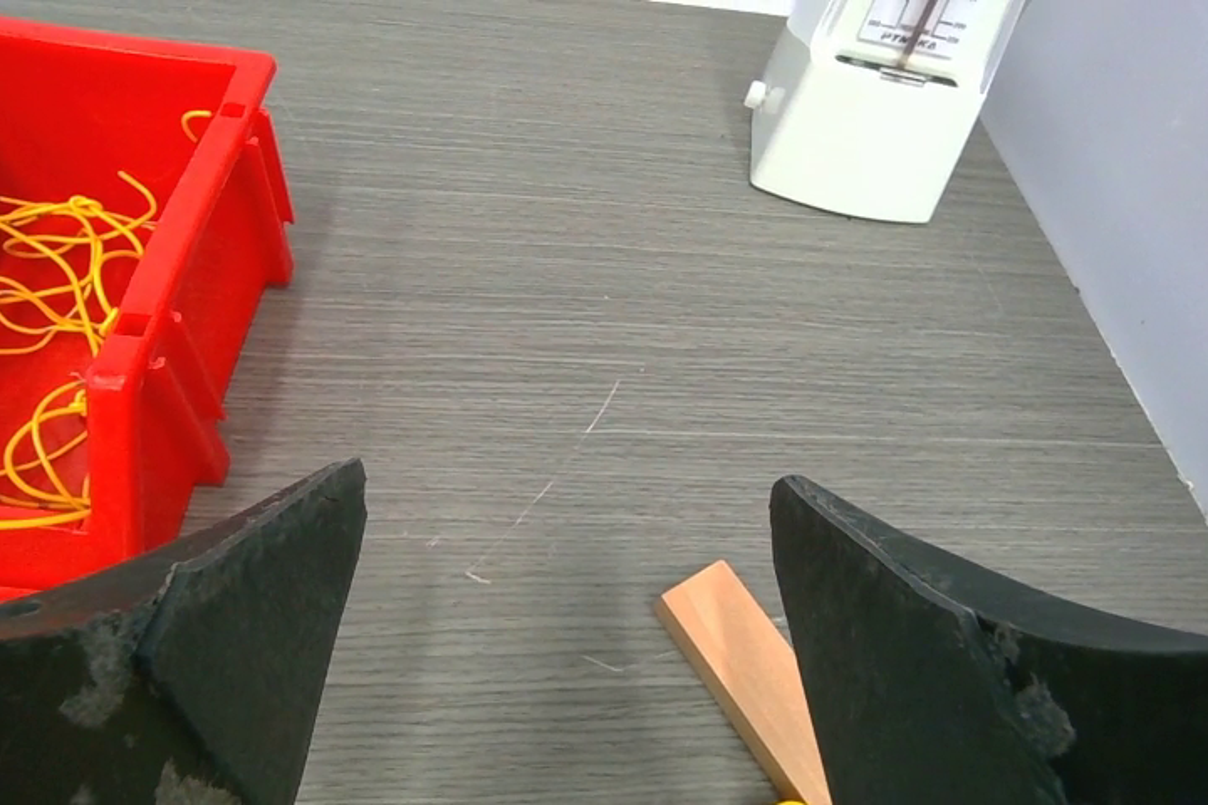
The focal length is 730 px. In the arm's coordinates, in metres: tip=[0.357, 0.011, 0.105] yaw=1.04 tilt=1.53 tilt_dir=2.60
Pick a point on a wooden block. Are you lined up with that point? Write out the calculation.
Wooden block: pixel (723, 633)
Spot straight below the gripper: (534, 640)
Offset right in the picture ≈ 0.056 m
Offset up in the picture ≈ -0.001 m
Picture right, in the arm's axes = (cos(yaw), sin(yaw)) = (cos(1.04), sin(1.04)) = (0.506, 0.862)
Picture up, in the arm's axes = (-sin(yaw), cos(yaw)) = (-0.862, 0.506)
Move = offset right * picture right + offset up * picture up = 0.056 * (0.506, 0.862) + (-0.001) * (-0.862, 0.506) = (0.029, 0.048) m
New position = tip + move = (0.357, 0.011) + (0.029, 0.048) = (0.386, 0.059) m
Distance to move = sqrt(0.029^2 + 0.048^2) = 0.056 m
Lined up (within 0.02 m)? 0.056 >= 0.02, so no
